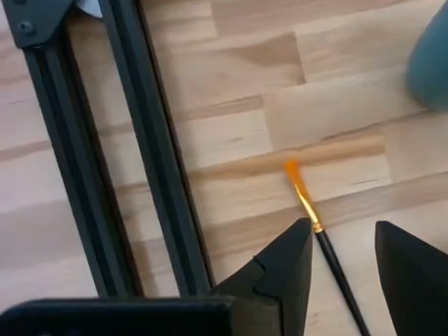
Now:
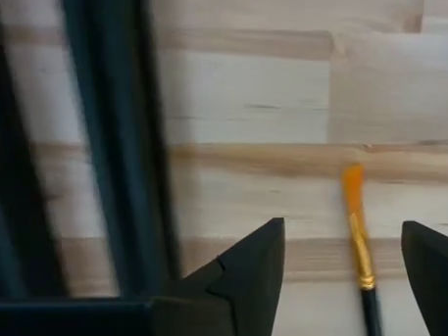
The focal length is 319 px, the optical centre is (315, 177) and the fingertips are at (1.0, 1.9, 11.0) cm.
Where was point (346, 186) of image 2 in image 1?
[289, 173]
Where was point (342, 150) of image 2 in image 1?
[283, 153]
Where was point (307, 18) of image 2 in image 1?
[246, 90]
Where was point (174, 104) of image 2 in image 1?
[188, 149]
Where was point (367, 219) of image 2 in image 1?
[308, 191]
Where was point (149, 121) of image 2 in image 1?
[177, 159]
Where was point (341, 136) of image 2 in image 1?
[280, 145]
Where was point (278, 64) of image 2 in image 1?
[237, 116]
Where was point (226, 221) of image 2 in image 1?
[227, 210]
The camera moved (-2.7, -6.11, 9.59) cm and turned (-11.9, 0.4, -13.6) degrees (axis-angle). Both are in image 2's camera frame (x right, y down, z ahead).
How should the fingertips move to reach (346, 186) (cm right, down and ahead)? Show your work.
In image 1: (289, 173)
Lens distortion: small
With the camera's turn undone = (289, 173) rotated by (11.9, -0.4, 13.6) degrees = (296, 100)
Parallax in y = 100 - 186 = -86 px
Pixels from centre = 100 - 177 = -77 px
Depth = (focal length * move down - pixels from centre * move ahead) / parallax = (319 * (-6.11) - (-77) * 9.59) / (-86) = (-1949.09 - (-738.43)) / (-86) = -1210.66 / (-86) = 14.1 cm
Right of the camera = (x - centre x) * depth / focal length = (346 - 315) * 14.1 / 319 = 1.4 cm
Down from the camera = (y - centre y) * depth / focal length = (186 - 177) * 14.1 / 319 = 0.4 cm
Offset = (right, down, depth) - fingertips = (1.4, 0.4, 14.1) - (1.0, 1.9, 11.0) = (0.4, -1.5, 3.1) cm
Between the fingers? no
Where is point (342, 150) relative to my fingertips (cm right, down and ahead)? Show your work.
In image 1: (283, 153)
Lens distortion: small
With the camera's turn undone = (283, 153) rotated by (11.9, -0.4, 13.6) degrees = (294, 77)
Parallax in y = 77 - 150 = -73 px
Pixels from centre = 77 - 177 = -100 px
Depth = (focal length * move down - pixels from centre * move ahead) / parallax = (319 * (-6.11) - (-100) * 9.59) / (-73) = (-1949.09 - (-959)) / (-73) = -990.09 / (-73) = 13.6 cm
Right of the camera = (x - centre x) * depth / focal length = (342 - 315) * 13.6 / 319 = 1.2 cm
Down from the camera = (y - centre y) * depth / focal length = (150 - 177) * 13.6 / 319 = -1.2 cm
Offset = (right, down, depth) - fingertips = (1.2, -1.2, 13.6) - (1.0, 1.9, 11.0) = (0.2, -3.1, 2.6) cm
Between the fingers? no
